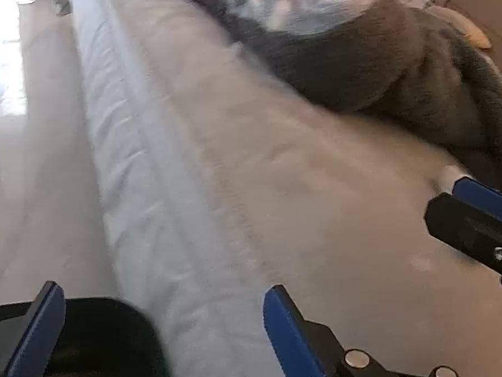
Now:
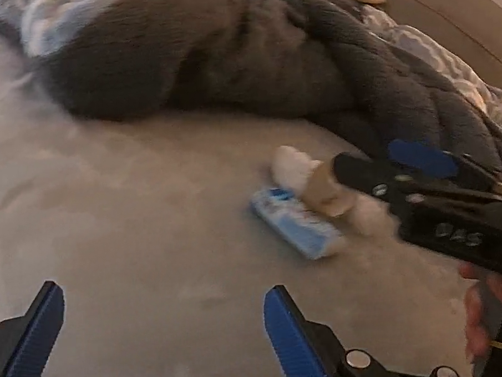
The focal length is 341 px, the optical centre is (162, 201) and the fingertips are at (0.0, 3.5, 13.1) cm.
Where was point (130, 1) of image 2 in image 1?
[374, 13]
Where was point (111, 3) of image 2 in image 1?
[363, 9]
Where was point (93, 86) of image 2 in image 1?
[334, 75]
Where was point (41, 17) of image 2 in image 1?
out of view
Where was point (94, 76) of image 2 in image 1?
[339, 67]
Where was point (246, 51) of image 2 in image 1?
[427, 80]
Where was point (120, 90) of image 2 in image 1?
[351, 85]
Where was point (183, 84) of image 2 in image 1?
[384, 93]
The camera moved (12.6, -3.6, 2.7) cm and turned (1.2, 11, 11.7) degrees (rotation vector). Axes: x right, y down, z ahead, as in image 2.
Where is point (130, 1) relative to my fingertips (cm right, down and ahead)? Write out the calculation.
Match in image 1: (374, 13)
Lens distortion: too large to triangulate
Estimated depth ≈ 22.1 cm
Right of the camera ≈ -2.4 cm
Down from the camera ≈ -14.7 cm
Offset = (right, down, depth) − fingertips = (-2.4, -14.7, 22.1) − (0.0, 3.5, 13.1) = (-2.4, -18.2, 9.0) cm
Between the fingers? no
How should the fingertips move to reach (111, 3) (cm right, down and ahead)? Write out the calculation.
Match in image 1: (363, 9)
Lens distortion: too large to triangulate
Estimated depth ≈ 21.7 cm
Right of the camera ≈ -3.7 cm
Down from the camera ≈ -14.4 cm
Offset = (right, down, depth) − fingertips = (-3.7, -14.4, 21.7) − (0.0, 3.5, 13.1) = (-3.7, -17.9, 8.6) cm
Between the fingers? no
